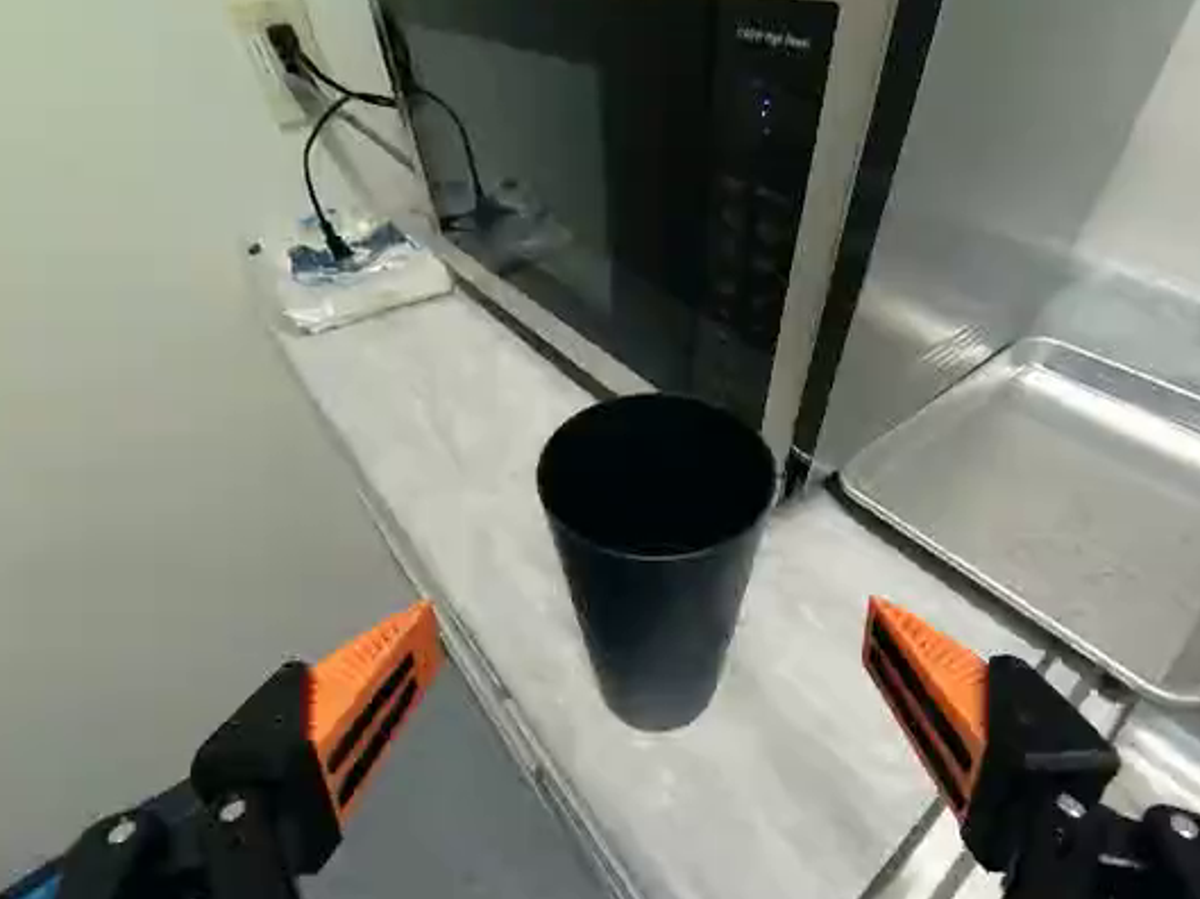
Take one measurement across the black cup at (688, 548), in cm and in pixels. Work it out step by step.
Actual span ≈ 7.7 cm
Endpoints: (567, 587), (764, 525)
Span in the image = √((764 − 567)² + (587 − 525)²) = 207 px
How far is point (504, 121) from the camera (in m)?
0.387
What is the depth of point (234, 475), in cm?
76.1
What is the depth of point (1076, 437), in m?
0.463
